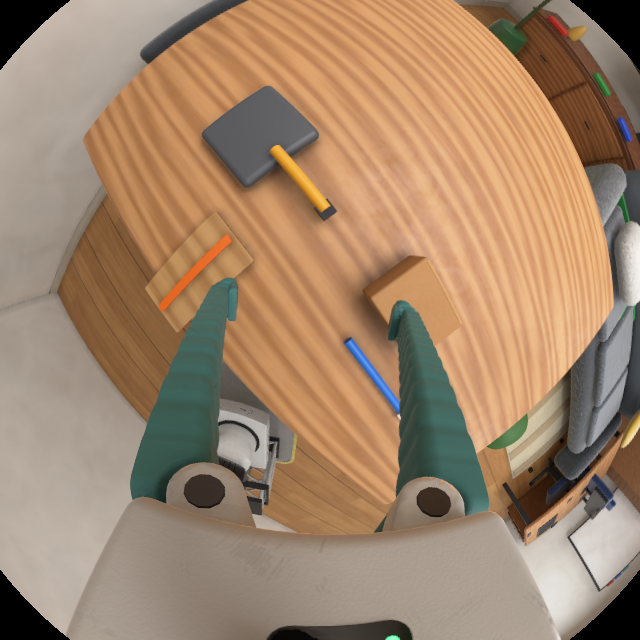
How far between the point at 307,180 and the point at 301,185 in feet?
0.05

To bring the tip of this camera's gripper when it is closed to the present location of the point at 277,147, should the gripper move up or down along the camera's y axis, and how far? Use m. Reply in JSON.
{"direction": "up", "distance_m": 0.303}

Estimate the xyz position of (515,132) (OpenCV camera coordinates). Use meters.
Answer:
(0.534, -0.512, 0.370)

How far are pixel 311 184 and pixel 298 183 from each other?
0.079 feet

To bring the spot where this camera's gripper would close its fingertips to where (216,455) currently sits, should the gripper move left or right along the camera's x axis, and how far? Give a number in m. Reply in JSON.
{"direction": "left", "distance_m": 0.030}

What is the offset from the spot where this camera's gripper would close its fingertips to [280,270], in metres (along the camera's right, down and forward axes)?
(-0.074, -0.084, 0.185)

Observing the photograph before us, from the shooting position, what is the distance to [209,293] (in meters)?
0.23

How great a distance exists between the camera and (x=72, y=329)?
126.1 centimetres

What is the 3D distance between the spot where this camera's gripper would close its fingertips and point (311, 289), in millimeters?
201

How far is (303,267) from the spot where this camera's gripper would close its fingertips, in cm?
20.6

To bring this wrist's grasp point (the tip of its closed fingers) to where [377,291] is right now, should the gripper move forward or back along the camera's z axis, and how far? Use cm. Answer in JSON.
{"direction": "forward", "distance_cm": 11.1}

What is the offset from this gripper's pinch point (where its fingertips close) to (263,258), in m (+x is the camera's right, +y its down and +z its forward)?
(-0.109, -0.108, 0.177)

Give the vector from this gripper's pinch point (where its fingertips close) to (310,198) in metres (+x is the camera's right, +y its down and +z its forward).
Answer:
(-0.011, -0.202, 0.102)

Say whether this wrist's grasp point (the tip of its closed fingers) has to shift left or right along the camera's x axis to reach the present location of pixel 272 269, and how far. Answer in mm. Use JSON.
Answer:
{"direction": "left", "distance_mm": 91}

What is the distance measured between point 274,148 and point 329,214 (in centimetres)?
16.8

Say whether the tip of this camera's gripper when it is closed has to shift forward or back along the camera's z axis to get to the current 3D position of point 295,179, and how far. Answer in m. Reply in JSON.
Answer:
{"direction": "forward", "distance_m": 0.090}

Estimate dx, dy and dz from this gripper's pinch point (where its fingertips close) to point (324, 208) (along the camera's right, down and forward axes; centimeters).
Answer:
(1.5, -18.2, 10.3)

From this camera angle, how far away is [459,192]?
43.5 cm

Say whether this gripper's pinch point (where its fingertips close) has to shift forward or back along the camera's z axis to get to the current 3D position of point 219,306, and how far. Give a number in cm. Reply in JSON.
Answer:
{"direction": "back", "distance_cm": 11.5}

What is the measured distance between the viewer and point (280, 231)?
1.525 feet
